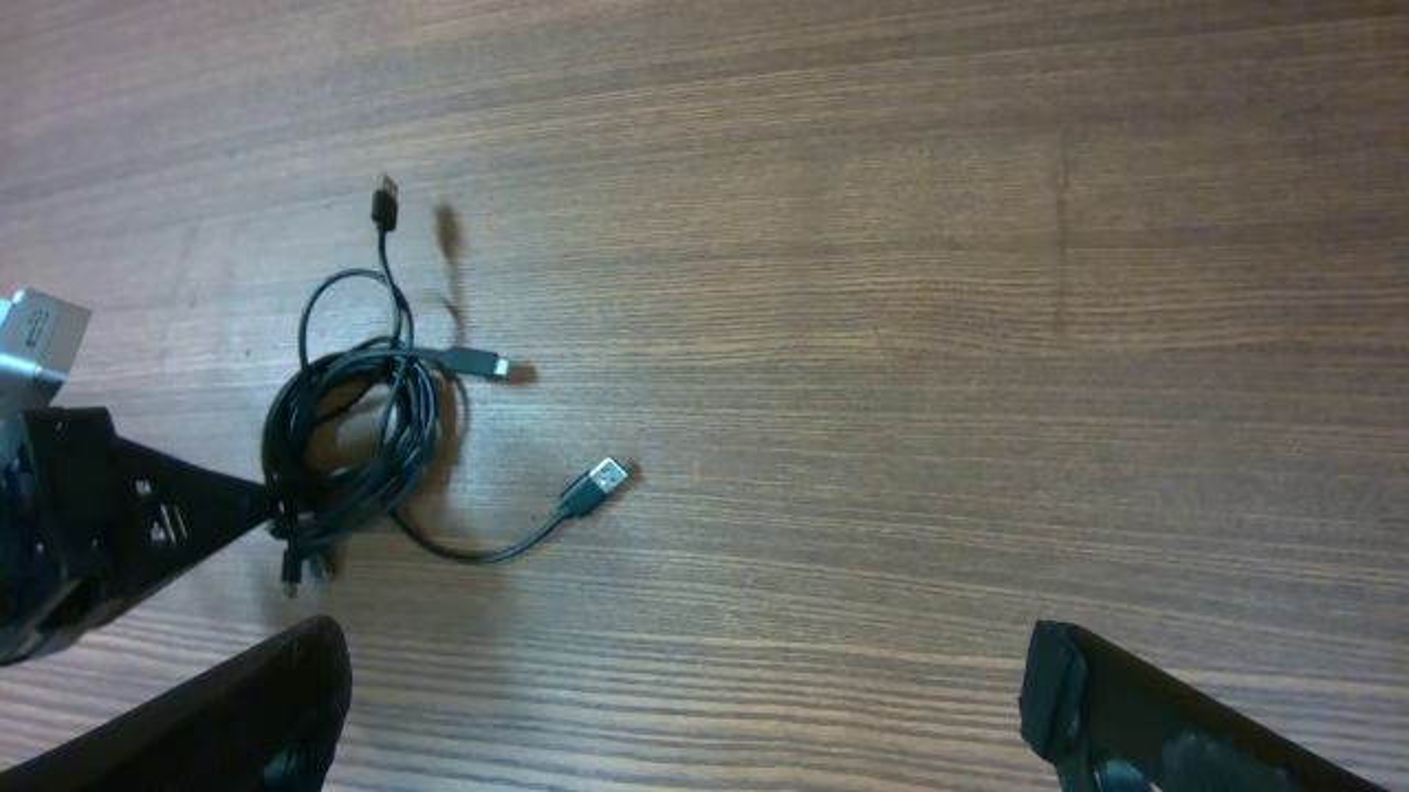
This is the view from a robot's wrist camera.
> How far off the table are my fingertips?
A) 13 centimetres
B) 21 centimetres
B
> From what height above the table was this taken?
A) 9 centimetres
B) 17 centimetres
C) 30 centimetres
C
